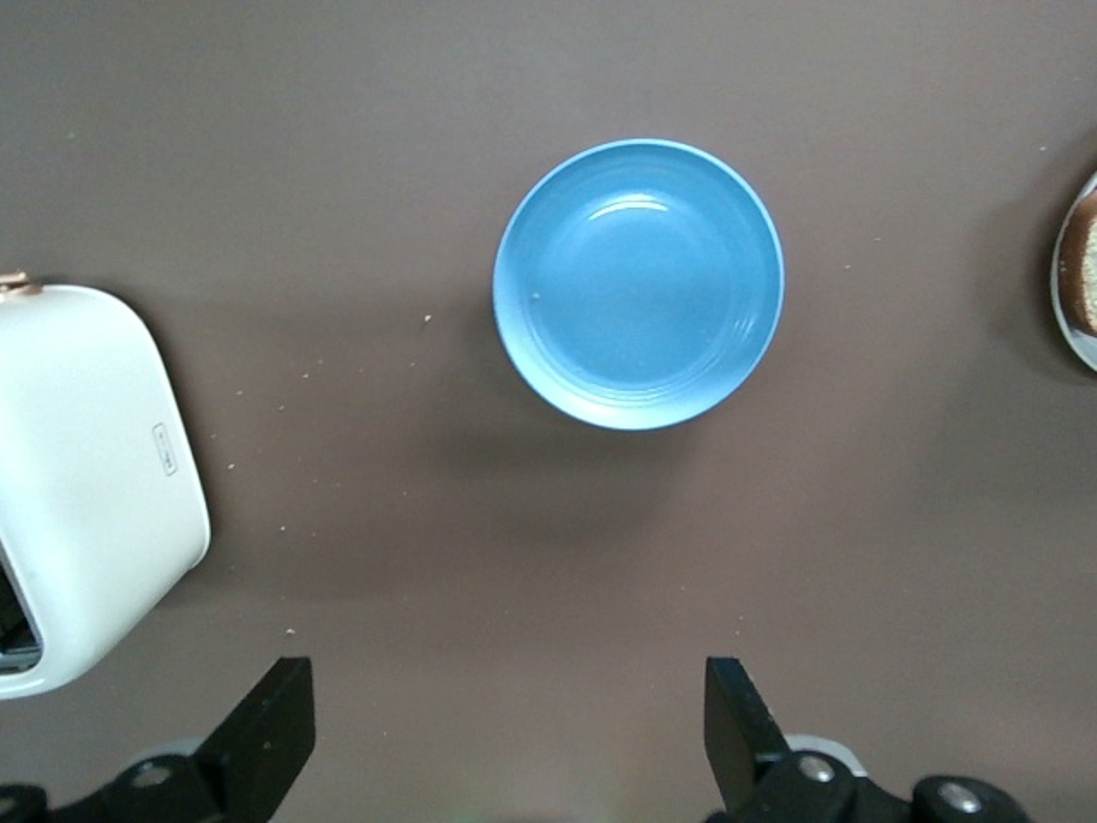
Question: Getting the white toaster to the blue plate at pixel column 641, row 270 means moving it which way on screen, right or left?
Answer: right

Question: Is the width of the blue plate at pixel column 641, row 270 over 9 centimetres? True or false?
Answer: true

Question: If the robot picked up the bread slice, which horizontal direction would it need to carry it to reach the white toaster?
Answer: left

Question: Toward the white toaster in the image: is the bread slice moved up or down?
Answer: down

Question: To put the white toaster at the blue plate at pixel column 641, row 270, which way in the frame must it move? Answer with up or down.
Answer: up

